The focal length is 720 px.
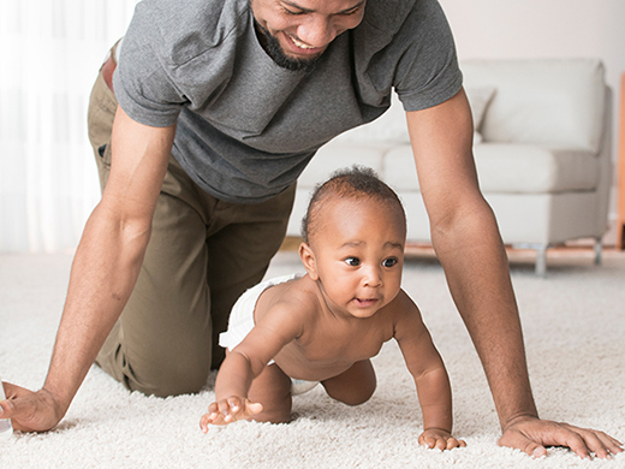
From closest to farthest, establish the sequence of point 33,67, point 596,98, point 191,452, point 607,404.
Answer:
point 191,452, point 607,404, point 596,98, point 33,67

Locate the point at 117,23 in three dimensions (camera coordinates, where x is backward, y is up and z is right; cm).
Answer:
(-380, 110, -102)

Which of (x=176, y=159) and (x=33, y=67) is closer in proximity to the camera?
(x=176, y=159)

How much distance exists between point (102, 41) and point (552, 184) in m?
2.43

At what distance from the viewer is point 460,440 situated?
999 mm

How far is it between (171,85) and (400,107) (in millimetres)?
2341

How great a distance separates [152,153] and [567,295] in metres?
1.73

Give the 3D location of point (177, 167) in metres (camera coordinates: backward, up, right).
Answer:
(-1.36, 0.12, -0.25)

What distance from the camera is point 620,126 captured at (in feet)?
12.8

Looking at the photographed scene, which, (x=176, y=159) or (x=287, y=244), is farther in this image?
(x=287, y=244)

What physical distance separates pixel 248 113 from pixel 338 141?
2144 millimetres

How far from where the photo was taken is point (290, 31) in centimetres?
95

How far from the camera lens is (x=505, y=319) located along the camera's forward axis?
102 cm

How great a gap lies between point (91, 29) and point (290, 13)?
315 cm

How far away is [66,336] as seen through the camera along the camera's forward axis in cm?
106

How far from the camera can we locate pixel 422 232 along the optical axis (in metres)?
2.82

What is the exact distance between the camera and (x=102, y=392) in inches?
52.5

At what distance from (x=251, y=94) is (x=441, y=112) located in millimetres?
284

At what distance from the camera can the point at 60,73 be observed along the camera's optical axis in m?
3.75

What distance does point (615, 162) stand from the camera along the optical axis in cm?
419

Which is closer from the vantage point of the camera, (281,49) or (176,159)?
(281,49)

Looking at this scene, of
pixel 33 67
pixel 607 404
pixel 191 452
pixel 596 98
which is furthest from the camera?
pixel 33 67

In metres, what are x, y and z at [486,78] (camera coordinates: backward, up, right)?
(-3.29, 0.72, 0.80)
